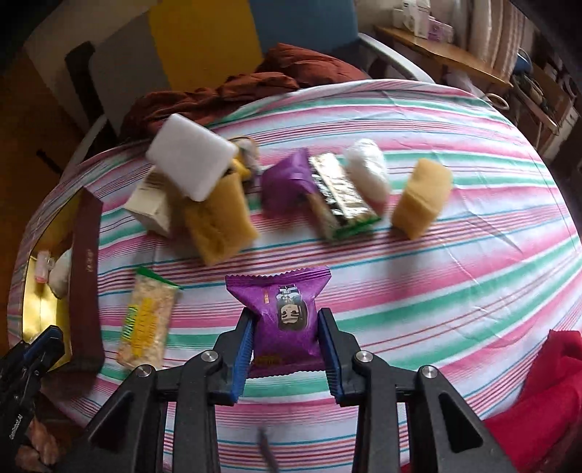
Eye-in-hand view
Give the depth of the purple snack packet at x=285, y=320 relative to the camera.
Answer: 10.0 centimeters
Give the depth of the spot at pixel x=283, y=356 relative to the camera.
Answer: 10.0 centimeters
Give the depth of the spot at pixel x=120, y=316 relative to the camera.
Answer: 19.7 centimeters
